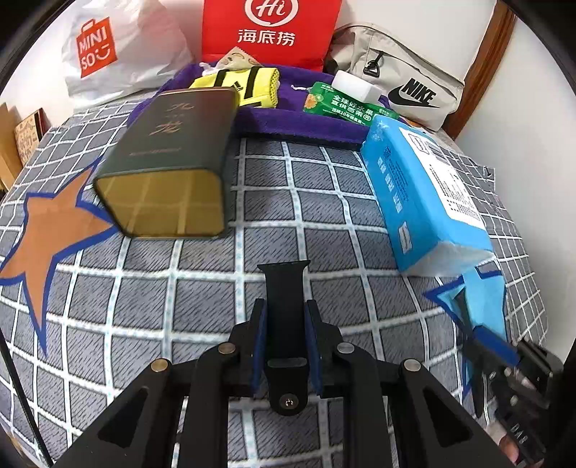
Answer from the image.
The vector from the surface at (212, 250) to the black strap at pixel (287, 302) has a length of 6.0 cm.
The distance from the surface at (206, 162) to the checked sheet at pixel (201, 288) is 7.3 cm.
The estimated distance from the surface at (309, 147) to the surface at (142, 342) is 22.9 cm.
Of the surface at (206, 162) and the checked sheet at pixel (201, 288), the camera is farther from the checked sheet at pixel (201, 288).
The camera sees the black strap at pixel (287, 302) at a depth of 12.4 cm.
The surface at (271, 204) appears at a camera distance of 16.8 cm.
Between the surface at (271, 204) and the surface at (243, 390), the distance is 13.3 cm.
